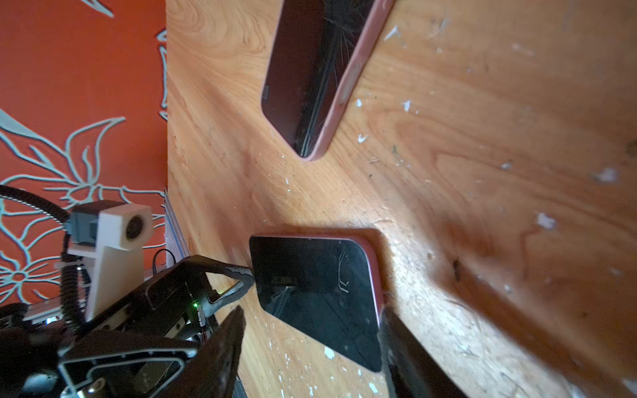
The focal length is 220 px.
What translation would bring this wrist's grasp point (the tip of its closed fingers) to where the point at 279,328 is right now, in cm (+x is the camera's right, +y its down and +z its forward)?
(-2.9, 7.3, 12.2)

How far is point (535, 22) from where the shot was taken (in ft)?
0.232

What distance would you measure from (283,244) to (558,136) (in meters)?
0.155

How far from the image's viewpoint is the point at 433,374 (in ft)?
0.199

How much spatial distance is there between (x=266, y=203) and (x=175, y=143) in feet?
1.075

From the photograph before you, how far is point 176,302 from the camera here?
23.1 centimetres

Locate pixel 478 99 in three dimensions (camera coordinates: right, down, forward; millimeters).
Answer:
(63, -33, 83)

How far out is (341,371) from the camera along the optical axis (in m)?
0.158

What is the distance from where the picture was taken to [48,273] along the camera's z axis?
51.7 centimetres

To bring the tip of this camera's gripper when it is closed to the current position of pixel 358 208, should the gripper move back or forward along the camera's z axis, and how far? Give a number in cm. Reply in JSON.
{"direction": "forward", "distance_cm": 3.6}

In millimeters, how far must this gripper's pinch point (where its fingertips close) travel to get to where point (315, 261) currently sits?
57

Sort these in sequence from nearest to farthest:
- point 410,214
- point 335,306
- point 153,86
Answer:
point 410,214
point 335,306
point 153,86

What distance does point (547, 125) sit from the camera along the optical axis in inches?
2.81

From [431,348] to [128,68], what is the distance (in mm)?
574

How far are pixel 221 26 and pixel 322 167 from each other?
0.193m

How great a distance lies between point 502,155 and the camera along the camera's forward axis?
3.16 inches

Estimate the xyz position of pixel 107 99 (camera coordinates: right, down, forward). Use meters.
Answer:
(-0.380, -0.163, 0.415)

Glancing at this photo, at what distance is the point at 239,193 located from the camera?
0.246 m

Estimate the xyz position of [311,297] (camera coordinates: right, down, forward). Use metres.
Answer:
(0.000, 0.070, 0.158)

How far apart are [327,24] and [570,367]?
0.541 ft

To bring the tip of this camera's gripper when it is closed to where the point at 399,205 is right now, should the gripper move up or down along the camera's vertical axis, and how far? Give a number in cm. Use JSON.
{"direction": "up", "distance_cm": 4.5}

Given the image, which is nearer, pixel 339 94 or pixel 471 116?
pixel 471 116

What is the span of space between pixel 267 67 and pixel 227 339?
0.157 meters

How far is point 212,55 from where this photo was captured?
0.254 metres

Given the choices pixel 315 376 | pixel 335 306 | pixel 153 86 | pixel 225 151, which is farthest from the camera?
pixel 153 86

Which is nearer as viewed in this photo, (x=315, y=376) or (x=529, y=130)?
(x=529, y=130)
